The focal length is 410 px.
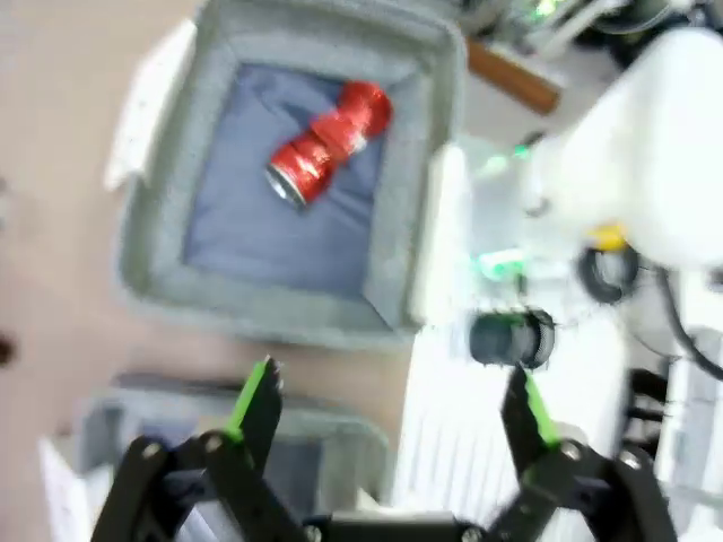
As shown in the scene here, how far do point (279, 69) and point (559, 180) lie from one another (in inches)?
11.96

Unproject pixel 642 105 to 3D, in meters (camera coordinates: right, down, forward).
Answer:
(0.226, -0.138, 0.255)

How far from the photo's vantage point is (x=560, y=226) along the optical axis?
0.421 meters

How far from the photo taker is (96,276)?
31.4 centimetres

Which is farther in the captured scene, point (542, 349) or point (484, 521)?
point (484, 521)

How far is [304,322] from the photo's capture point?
32.3 cm

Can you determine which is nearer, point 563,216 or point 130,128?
point 130,128

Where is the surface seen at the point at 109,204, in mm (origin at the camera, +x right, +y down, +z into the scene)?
(-232, -66, 323)

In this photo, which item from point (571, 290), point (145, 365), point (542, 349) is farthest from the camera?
point (571, 290)

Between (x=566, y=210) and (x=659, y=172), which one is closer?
(x=659, y=172)

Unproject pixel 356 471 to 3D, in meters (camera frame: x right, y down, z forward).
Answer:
(-0.004, 0.162, 0.315)

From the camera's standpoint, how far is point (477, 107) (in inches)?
59.92

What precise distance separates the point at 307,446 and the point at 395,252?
191 millimetres

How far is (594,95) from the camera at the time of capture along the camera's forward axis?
1.724m

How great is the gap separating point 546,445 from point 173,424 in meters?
0.312

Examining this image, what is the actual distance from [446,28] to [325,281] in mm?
258

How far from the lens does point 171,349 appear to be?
0.328 m

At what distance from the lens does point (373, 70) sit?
37.7 centimetres

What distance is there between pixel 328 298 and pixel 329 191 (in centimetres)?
10.0

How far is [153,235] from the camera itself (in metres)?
0.296

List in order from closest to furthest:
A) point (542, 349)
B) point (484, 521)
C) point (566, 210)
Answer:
point (566, 210) < point (542, 349) < point (484, 521)

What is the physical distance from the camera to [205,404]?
241mm

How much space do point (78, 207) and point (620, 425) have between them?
0.883 m
